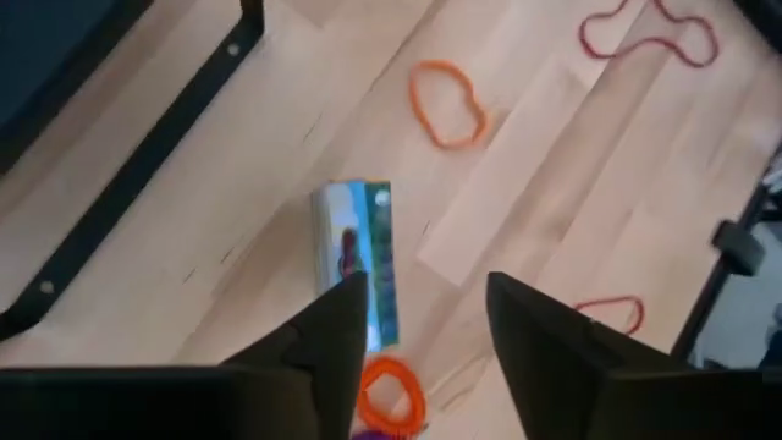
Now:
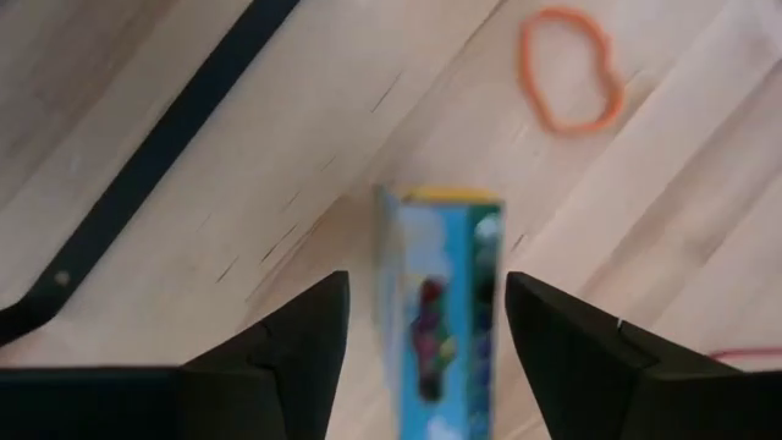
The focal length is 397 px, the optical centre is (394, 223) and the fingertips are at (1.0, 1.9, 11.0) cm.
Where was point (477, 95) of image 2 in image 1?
[382, 124]
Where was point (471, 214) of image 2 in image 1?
[368, 186]
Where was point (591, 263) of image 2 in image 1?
[480, 244]
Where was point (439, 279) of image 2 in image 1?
[354, 228]
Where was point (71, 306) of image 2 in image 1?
[56, 310]
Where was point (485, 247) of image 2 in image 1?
[381, 208]
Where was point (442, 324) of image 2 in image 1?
[358, 260]
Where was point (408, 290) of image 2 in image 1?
[335, 239]
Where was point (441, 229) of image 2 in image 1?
[351, 197]
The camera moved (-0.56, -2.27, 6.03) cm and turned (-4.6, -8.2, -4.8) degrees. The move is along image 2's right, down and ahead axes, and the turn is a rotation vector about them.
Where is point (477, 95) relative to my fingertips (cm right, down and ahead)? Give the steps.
Same point in image 1: (382, 124)
Lens distortion: small
Corrected for the turn = (382, 124) rotated by (4.6, 8.2, 4.8) degrees = (449, 90)
Shift in x = 449 − 477 = -28 px
Pixels from centre = 449 − 394 = 55 px
Depth = (focal length × move right − pixels from centre × move ahead) ÷ shift = (397 × (-0.56) − 55 × 6.03) ÷ (-28) = (-222.32 − 331.65) ÷ (-28) = -553.97 ÷ (-28) = 19.8 cm
Right of the camera = (x − centre x) × depth ÷ focal length = (477 − 394) × 19.8 ÷ 397 = 4.1 cm
Down from the camera = (y − centre y) × depth ÷ focal length = (95 − 223) × 19.8 ÷ 397 = -6.4 cm
From the fingertips = (right, down, depth) − fingertips = (4.1, -6.4, 19.8) − (1.0, 1.9, 11.0) = (3.1, -8.3, 8.8) cm
Is that point where the fingertips would close? no
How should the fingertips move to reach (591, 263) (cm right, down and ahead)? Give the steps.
Same point in image 1: (480, 244)
Lens distortion: small
Corrected for the turn = (480, 244) rotated by (4.6, 8.2, 4.8) degrees = (541, 222)
Shift in x = 541 − 591 = -50 px
Pixels from centre = 541 − 394 = 147 px
Depth = (focal length × move right − pixels from centre × move ahead) ÷ shift = (397 × (-0.56) − 147 × 6.03) ÷ (-50) = (-222.32 − 886.41) ÷ (-50) = -1108.73 ÷ (-50) = 22.2 cm
Right of the camera = (x − centre x) × depth ÷ focal length = (591 − 394) × 22.2 ÷ 397 = 11.0 cm
Down from the camera = (y − centre y) × depth ÷ focal length = (263 − 223) × 22.2 ÷ 397 = 2.2 cm
From the fingertips = (right, down, depth) − fingertips = (11.0, 2.2, 22.2) − (1.0, 1.9, 11.0) = (10.0, 0.3, 11.2) cm
Is that point where the fingertips would close? no
